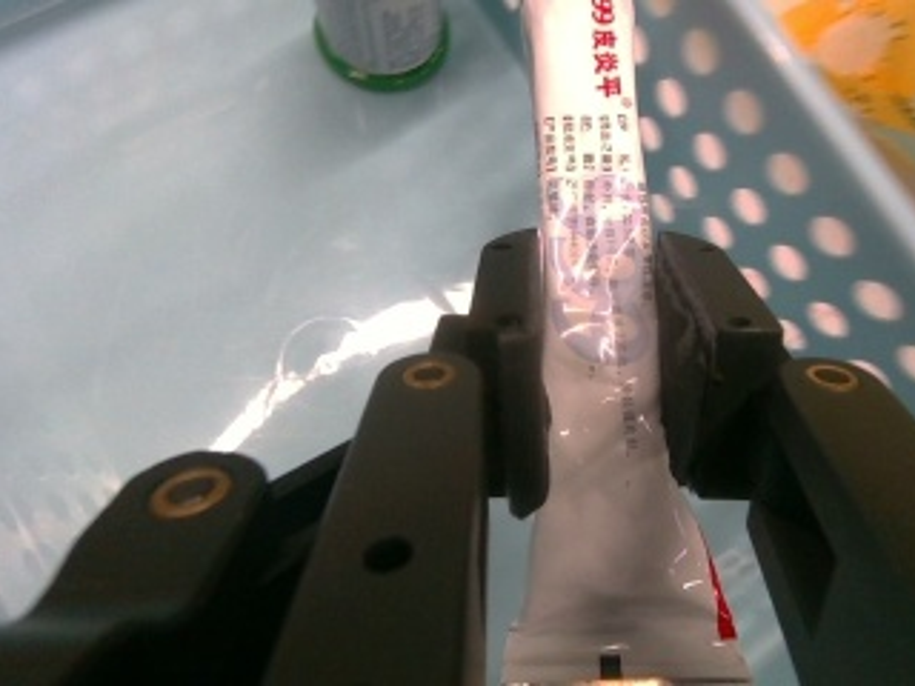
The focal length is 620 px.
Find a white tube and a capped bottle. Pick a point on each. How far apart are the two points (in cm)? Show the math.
White tube: at (590, 287), depth ≈ 9.6 cm
Capped bottle: at (381, 30), depth ≈ 16.1 cm
Difference across the image ≈ 8.9 cm
Depth difference = 16.1 - 9.6 = 6.5 cm
Total distance = √(difference across the image² + depth difference²) = √(8.9² + 6.5²) = 11.0 cm
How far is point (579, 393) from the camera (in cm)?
9.4
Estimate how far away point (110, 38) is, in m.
0.177
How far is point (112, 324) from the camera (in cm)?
16.3
